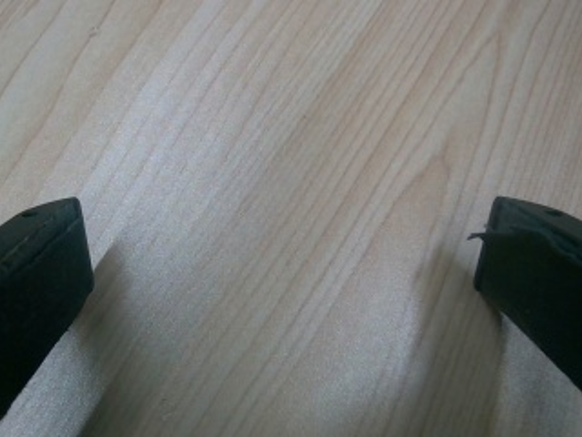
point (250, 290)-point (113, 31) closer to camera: Point (250, 290)
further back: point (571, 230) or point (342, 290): Point (342, 290)
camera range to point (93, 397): 3.3 in
